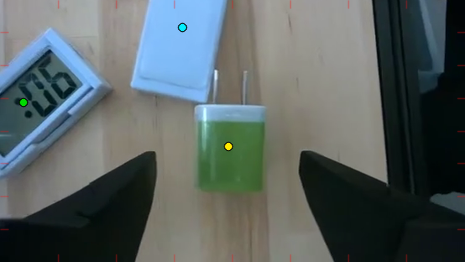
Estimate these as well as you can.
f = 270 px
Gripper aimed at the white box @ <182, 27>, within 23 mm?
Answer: No.
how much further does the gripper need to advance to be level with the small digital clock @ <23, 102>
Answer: 14 mm.
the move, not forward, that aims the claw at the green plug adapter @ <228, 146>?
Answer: Left: 1 mm, up: 9 mm.
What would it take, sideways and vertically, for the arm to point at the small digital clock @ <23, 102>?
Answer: Left: 89 mm, up: 20 mm.
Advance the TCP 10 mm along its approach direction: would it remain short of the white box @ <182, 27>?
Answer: Yes.
